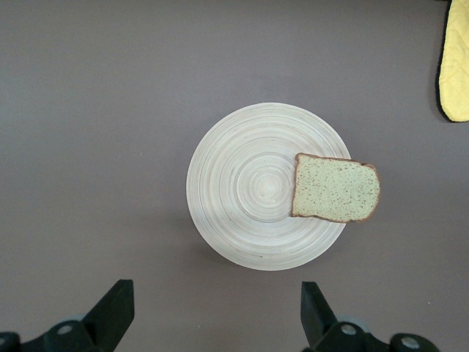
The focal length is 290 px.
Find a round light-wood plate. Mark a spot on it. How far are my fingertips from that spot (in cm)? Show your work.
Where the fingertips would meet: at (219, 286), depth ≈ 16.4 cm
Round light-wood plate: at (250, 191), depth ≈ 53.1 cm
Forward = object depth - fingertip depth = 53.1 - 16.4 = 36.7 cm
Right of the fingertips ≈ 3.5 cm
Down from the fingertips ≈ -4.0 cm
Distance = √(forward² + right² + down²) = √(36.7² + 3.5² + (-4.0)²) = 37.1 cm
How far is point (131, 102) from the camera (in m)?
0.528
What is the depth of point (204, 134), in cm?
53.3
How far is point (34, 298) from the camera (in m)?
0.562
